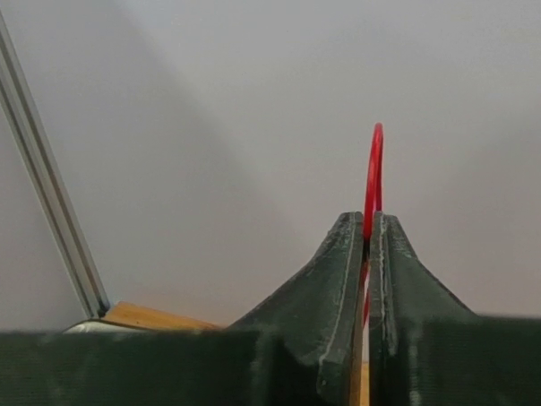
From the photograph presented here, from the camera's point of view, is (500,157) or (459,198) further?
(459,198)

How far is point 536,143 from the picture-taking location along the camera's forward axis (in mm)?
566

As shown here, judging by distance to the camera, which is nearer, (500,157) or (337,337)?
(337,337)

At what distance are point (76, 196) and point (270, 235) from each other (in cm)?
35.3

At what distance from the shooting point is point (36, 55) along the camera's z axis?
848 mm

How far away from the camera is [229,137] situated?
2.506ft

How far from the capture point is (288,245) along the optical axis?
822 millimetres

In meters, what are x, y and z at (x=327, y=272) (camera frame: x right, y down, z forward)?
(0.010, 0.012, 0.102)

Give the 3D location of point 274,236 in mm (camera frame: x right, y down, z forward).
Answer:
(9, 45, 826)

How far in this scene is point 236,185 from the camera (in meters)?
0.80

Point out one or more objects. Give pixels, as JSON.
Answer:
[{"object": "red cable", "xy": [375, 171]}]

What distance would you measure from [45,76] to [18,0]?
4.23 inches

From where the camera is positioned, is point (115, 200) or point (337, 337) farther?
point (115, 200)

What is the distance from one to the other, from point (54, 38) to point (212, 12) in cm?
26.2

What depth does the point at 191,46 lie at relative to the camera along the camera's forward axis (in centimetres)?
71.4

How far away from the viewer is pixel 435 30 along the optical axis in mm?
556

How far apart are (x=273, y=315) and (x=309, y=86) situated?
59.9 centimetres

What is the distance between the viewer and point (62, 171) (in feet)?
3.18
